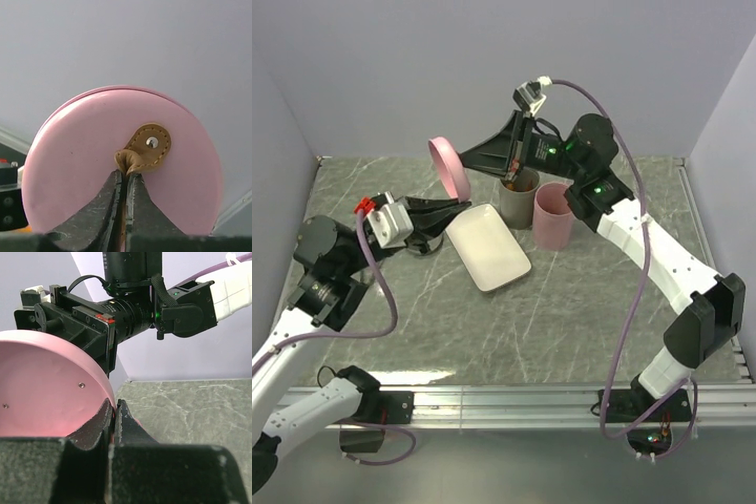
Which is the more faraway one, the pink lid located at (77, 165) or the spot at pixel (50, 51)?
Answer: spot at pixel (50, 51)
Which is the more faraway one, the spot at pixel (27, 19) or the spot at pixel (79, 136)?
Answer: spot at pixel (27, 19)
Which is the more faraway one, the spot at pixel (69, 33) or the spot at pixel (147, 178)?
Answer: spot at pixel (69, 33)
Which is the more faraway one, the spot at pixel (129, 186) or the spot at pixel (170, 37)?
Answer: spot at pixel (170, 37)
